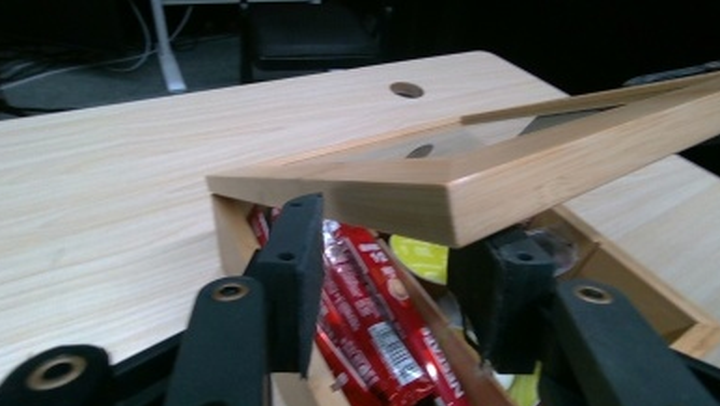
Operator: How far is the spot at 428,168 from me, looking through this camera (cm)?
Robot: 9.6
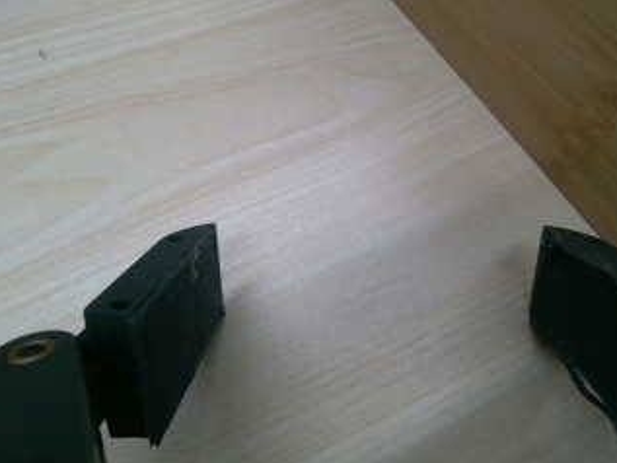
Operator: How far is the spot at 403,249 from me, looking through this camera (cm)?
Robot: 10.8
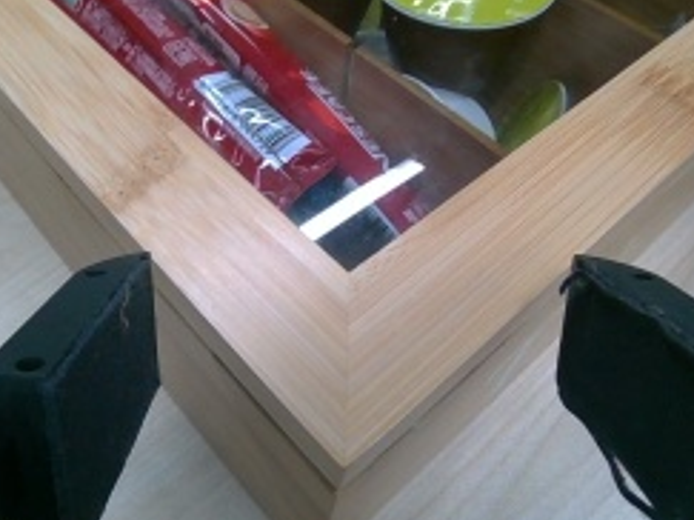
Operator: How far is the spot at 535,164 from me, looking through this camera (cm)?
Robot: 12.4
